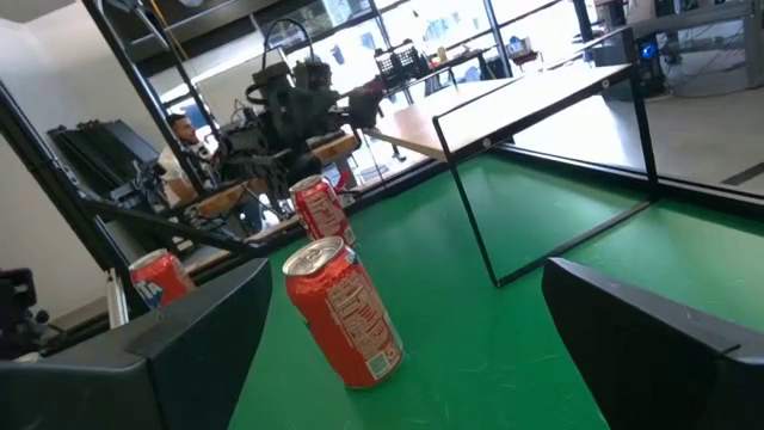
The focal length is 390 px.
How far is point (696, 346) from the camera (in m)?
0.062
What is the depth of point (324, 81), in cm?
61.3
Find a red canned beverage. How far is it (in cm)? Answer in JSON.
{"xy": [332, 294], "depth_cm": 30.3}
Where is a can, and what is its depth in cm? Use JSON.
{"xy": [162, 282], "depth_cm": 47.1}
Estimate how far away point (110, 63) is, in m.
2.904
